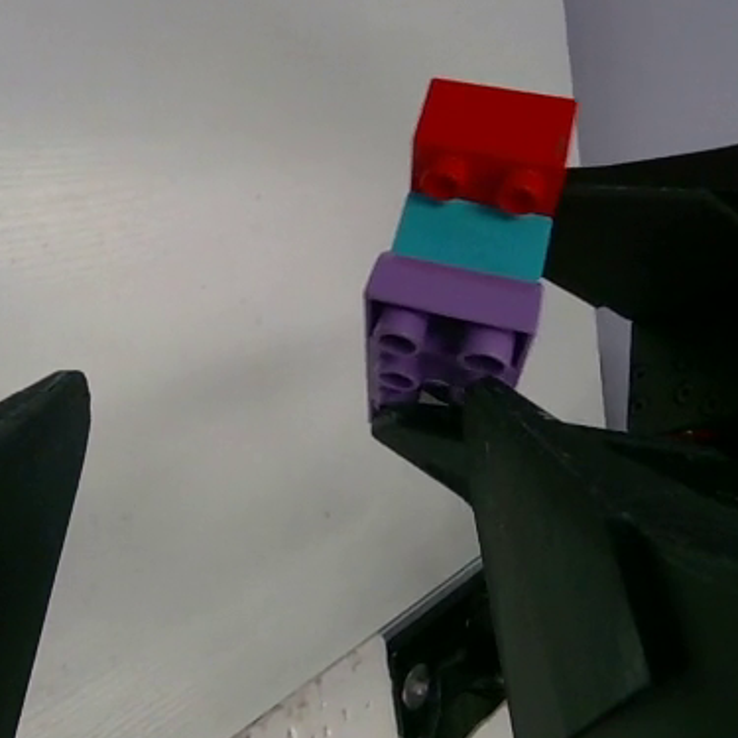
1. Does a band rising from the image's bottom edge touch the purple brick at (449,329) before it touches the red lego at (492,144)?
Yes
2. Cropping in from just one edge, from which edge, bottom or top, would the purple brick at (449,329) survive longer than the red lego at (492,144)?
Top
